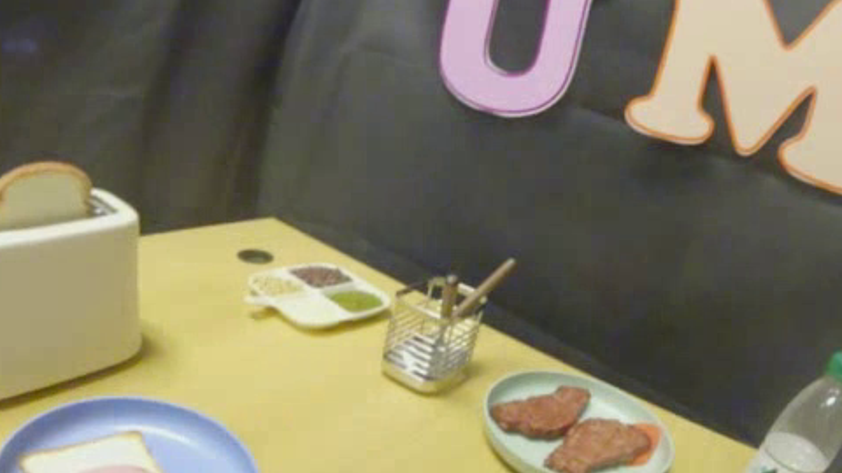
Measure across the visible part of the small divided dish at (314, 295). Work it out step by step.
Actual size: about 19.2 cm
Edge pixels: (246, 296), (388, 296)
Apparent size = 388 - 246 = 142 px
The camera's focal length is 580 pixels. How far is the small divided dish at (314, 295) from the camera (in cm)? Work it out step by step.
Depth = focal length * actual size / apparent size = 580 * 19.2 / 142 = 78.4 cm
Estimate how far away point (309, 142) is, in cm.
102.9
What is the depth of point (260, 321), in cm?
66.4
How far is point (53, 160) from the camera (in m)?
0.696
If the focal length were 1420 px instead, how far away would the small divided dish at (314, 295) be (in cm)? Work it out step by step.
Depth = focal length * actual size / apparent size = 1420 * 19.2 / 142 = 192.0 cm
